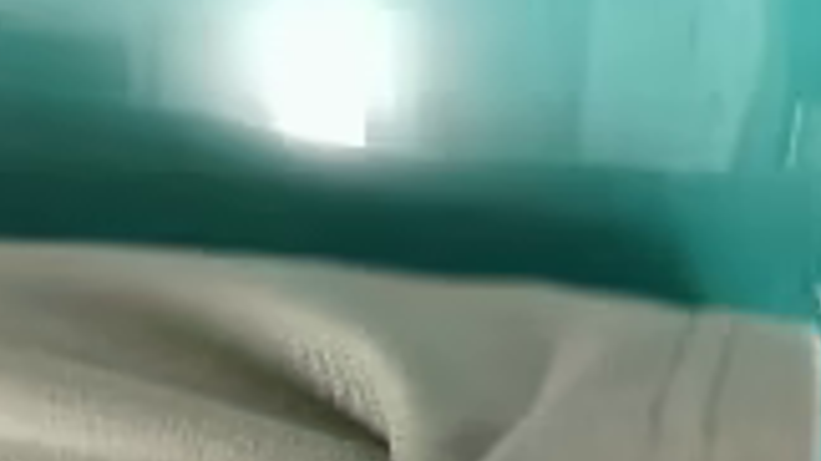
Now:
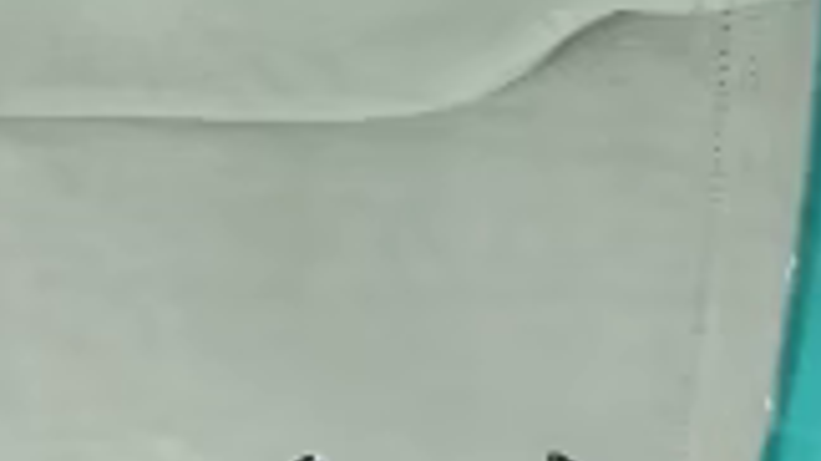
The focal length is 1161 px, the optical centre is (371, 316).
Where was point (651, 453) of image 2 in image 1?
out of view
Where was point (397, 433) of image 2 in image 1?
out of view
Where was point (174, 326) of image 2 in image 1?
out of view
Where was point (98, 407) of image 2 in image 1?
out of view
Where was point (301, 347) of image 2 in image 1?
out of view
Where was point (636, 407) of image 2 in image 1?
out of view
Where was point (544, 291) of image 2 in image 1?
out of view
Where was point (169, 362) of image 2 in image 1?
out of view
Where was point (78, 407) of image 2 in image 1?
out of view
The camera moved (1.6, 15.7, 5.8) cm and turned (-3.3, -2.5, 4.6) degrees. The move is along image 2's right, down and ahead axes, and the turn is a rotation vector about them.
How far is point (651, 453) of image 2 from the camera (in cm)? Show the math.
Same point in image 1: out of view, so can't triangulate
Depth ≈ 30.4 cm
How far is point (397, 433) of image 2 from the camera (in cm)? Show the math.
Same point in image 1: out of view, so can't triangulate
Depth ≈ 32.5 cm
